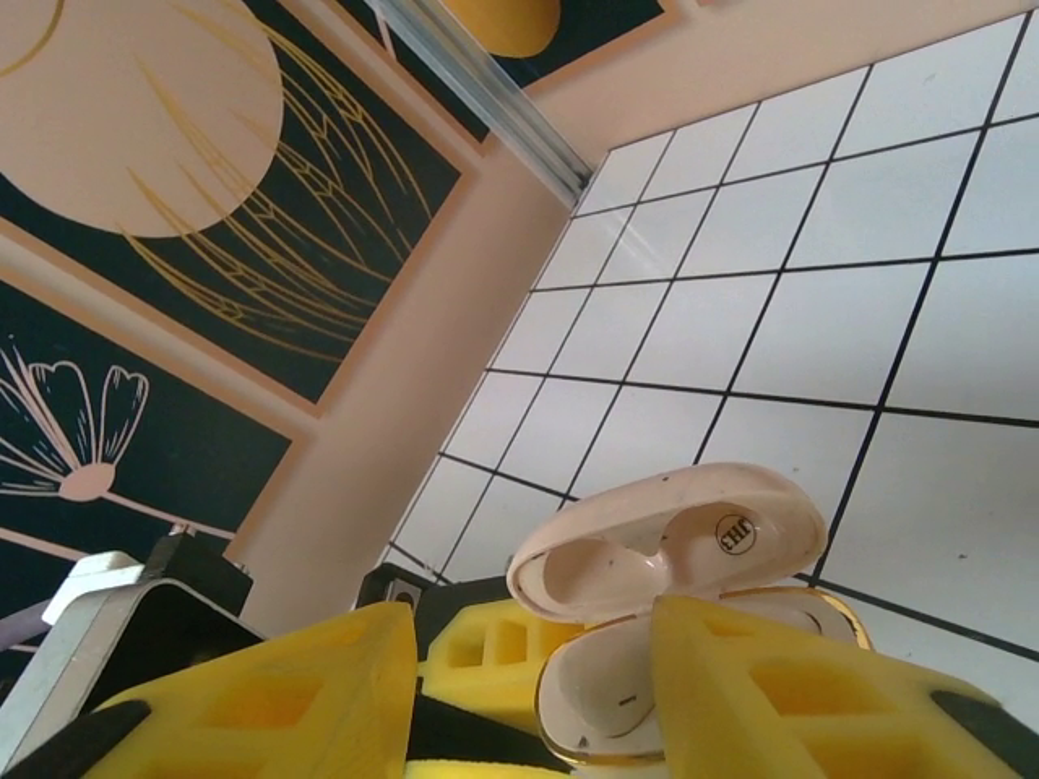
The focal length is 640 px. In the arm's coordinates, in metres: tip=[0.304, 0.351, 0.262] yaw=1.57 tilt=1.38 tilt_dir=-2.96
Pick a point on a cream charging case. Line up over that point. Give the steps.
Cream charging case: pixel (726, 528)
Spot straight below the gripper: (607, 672)
Offset right in the image ≈ 0.025 m
Offset up in the image ≈ 0.016 m
Image right, in the arm's axes = (cos(yaw), sin(yaw)) = (cos(1.57), sin(1.57)) = (0.001, 1.000)
Image up, in the arm's axes = (-sin(yaw), cos(yaw)) = (-1.000, 0.001)
Move = offset right × image right + offset up × image up = 0.025 × (0.001, 1.000) + 0.016 × (-1.000, 0.001) = (-0.016, 0.025) m
Goal = tip + move = (0.304, 0.351) + (-0.016, 0.025) = (0.288, 0.376) m
Distance to move = √((-0.016)² + 0.025²) = 0.030 m
Lined up before moving (within 0.02 m)? 0.030 ≥ 0.02, so no
